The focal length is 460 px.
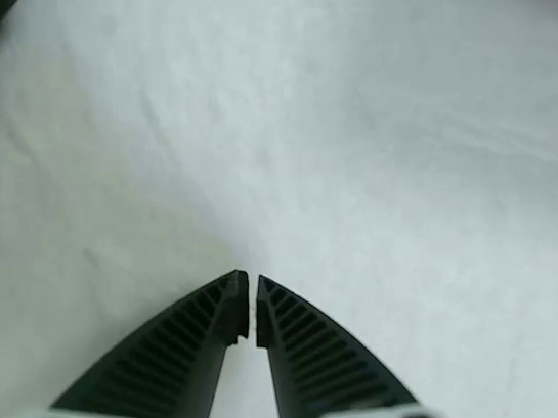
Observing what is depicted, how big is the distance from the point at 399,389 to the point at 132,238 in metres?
0.085

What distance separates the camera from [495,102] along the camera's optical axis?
0.476 feet

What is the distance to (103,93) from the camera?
0.445ft

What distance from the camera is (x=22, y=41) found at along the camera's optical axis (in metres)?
0.135

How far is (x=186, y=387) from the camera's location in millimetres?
87

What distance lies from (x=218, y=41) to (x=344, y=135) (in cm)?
4.7

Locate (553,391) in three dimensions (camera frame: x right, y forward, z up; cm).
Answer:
(8.4, 14.1, -5.6)

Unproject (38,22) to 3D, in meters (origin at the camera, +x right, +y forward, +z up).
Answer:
(-0.070, 0.135, 0.054)

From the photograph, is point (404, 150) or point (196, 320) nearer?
point (196, 320)

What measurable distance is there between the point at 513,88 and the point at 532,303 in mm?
67

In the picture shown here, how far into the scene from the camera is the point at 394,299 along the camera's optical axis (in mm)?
139

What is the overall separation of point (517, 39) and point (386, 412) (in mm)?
125

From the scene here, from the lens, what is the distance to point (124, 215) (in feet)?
0.439

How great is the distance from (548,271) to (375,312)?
0.055m

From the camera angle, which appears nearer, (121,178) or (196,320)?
(196,320)

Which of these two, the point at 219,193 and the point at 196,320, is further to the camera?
the point at 219,193

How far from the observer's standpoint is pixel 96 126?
0.442ft

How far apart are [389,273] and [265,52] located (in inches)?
3.00

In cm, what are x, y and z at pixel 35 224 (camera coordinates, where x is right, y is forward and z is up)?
(-7.0, 13.2, -0.4)

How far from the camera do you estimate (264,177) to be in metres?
0.138

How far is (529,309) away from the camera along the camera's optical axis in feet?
0.465
